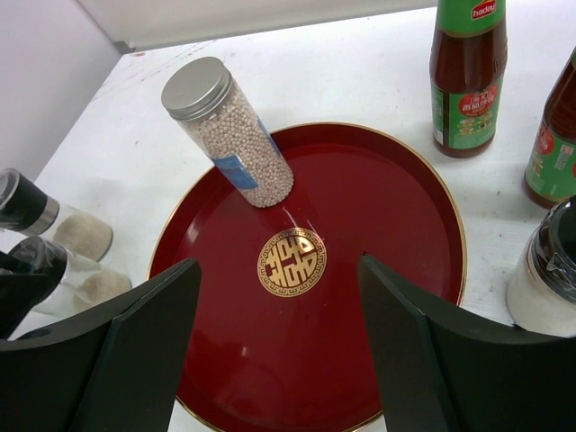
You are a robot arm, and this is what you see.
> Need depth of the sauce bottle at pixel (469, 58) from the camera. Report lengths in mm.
240 mm
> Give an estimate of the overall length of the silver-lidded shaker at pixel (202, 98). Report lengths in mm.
153 mm
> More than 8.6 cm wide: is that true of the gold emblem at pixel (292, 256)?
No
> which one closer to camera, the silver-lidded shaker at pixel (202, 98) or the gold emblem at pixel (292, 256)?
The silver-lidded shaker
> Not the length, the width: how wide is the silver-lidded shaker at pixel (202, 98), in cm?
5.5 cm
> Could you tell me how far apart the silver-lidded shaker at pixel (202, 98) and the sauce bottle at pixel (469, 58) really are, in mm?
189 mm
